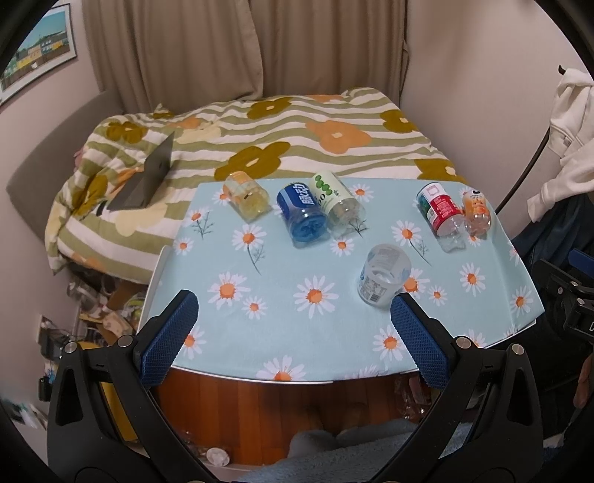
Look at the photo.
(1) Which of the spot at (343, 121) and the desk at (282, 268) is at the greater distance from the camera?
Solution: The spot at (343, 121).
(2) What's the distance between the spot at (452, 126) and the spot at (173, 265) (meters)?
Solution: 1.261 m.
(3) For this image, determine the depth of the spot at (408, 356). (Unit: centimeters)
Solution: 25.1 cm.
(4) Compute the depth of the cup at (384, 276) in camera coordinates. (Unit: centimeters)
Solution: 28.7 cm.
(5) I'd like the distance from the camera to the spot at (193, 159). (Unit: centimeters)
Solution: 91.5 cm.
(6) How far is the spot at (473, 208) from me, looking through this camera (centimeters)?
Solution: 35.9 cm.
